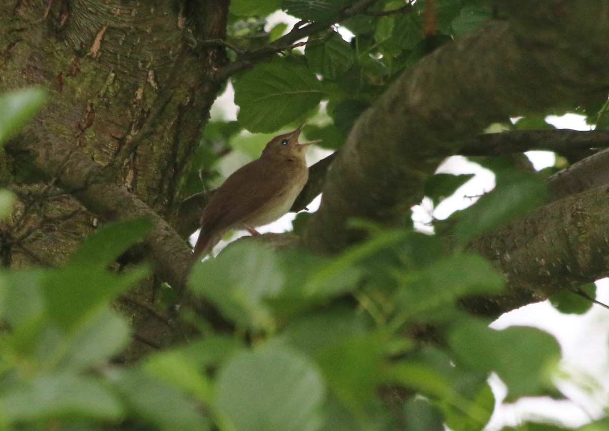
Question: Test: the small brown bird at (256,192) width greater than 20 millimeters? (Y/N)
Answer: Y

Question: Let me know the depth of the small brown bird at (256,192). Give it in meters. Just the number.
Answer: 0.995

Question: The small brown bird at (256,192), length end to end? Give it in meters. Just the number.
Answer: 0.150

